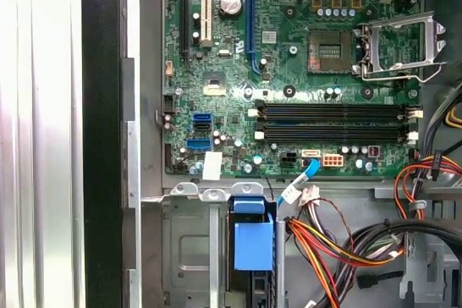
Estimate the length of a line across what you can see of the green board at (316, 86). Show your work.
Actual size ≈ 24.1 cm
Edges: (165, 86), (417, 86)
Apparent size = 417 - 165 = 252 px
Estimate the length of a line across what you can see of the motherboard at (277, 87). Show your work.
Actual size ≈ 24.3 cm
Edges: (164, 87), (418, 87)
Apparent size = 418 - 164 = 254 px
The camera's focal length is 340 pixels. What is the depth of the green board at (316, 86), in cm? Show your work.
Distance = focal length * actual size / apparent size = 340 * 24.1 / 252 = 32.5 cm
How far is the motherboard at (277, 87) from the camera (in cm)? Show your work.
Distance = focal length * actual size / apparent size = 340 * 24.3 / 254 = 32.5 cm
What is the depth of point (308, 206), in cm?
31.8
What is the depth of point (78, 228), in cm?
34.3
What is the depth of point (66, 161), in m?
0.340
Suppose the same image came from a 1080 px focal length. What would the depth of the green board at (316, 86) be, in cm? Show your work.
Distance = focal length * actual size / apparent size = 1080 * 24.1 / 252 = 103.3 cm
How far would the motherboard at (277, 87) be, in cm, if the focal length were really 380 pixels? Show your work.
Distance = focal length * actual size / apparent size = 380 * 24.3 / 254 = 36.4 cm
